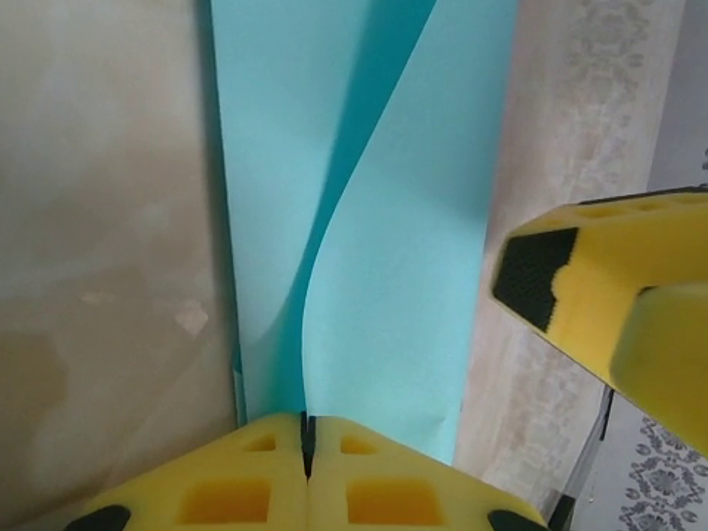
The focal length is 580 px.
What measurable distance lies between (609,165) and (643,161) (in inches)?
5.97

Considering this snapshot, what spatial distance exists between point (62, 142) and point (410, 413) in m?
0.09

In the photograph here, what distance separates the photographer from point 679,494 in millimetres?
676

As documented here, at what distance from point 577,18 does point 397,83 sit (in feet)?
0.50

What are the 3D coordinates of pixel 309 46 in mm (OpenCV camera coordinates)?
(-7, -32, 83)

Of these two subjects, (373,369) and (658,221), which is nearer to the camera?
(373,369)

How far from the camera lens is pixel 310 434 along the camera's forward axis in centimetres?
8.4

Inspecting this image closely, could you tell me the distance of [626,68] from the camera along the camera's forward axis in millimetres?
320

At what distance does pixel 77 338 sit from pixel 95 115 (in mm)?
25

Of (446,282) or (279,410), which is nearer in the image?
(279,410)

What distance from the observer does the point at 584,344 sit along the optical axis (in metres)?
0.13

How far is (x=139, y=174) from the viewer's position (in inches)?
2.62

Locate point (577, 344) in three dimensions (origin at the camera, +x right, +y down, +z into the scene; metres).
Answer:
(0.049, 0.017, 0.132)

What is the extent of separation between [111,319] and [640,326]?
6.9cm

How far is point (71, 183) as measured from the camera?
59mm

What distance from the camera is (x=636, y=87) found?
1.189ft

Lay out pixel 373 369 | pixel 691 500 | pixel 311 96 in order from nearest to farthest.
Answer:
pixel 311 96 → pixel 373 369 → pixel 691 500

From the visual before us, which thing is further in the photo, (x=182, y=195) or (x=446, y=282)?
(x=446, y=282)

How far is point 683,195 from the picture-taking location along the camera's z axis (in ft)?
0.48

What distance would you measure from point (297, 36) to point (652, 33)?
1.214 ft

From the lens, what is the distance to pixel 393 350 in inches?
4.37

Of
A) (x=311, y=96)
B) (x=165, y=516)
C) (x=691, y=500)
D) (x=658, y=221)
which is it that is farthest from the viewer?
(x=691, y=500)

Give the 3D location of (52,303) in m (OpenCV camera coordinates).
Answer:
(-0.033, 0.004, 0.061)
